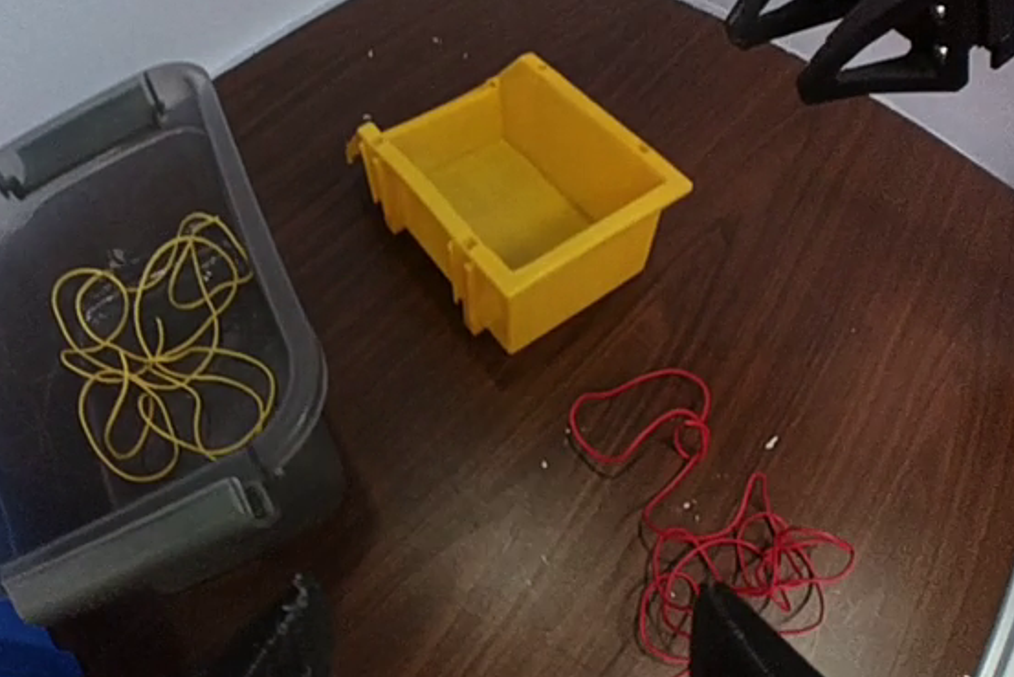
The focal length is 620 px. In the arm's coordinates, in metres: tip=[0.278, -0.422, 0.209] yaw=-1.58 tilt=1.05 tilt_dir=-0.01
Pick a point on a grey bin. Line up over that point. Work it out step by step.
Grey bin: at (37, 527)
Going straight down, the gripper lands at: (507, 661)
Gap right in the image ~ -0.204 m
Gap up in the image ~ 0.024 m
Image right, in the arm's axes = (cos(yaw), sin(yaw)) = (cos(-1.58), sin(-1.58)) = (-0.009, -1.000)
Image up, in the arm's axes = (-sin(yaw), cos(yaw)) = (1.000, -0.009)
Move = gap right * image right + gap up * image up = -0.204 * (-0.009, -1.000) + 0.024 * (1.000, -0.009) = (0.026, 0.204) m
New position = tip + move = (0.278, -0.422) + (0.026, 0.204) = (0.304, -0.218) m
Distance to move = sqrt(0.026**2 + 0.204**2) = 0.206 m
Lined up to begin with (within 0.02 m)? 0.206 >= 0.02, so no
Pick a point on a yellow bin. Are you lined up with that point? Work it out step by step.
Yellow bin: at (527, 191)
Going straight down, the gripper lands at: (507, 661)
Gap right in the image ~ 0.009 m
Gap up in the image ~ 0.281 m
Image right, in the arm's axes = (cos(yaw), sin(yaw)) = (cos(-1.58), sin(-1.58)) = (-0.009, -1.000)
Image up, in the arm's axes = (-sin(yaw), cos(yaw)) = (1.000, -0.009)
Move = gap right * image right + gap up * image up = 0.009 * (-0.009, -1.000) + 0.281 * (1.000, -0.009) = (0.281, -0.012) m
New position = tip + move = (0.278, -0.422) + (0.281, -0.012) = (0.559, -0.434) m
Distance to move = sqrt(0.281**2 + (-0.012)**2) = 0.281 m
Lined up (within 0.02 m)? 0.281 >= 0.02, so no
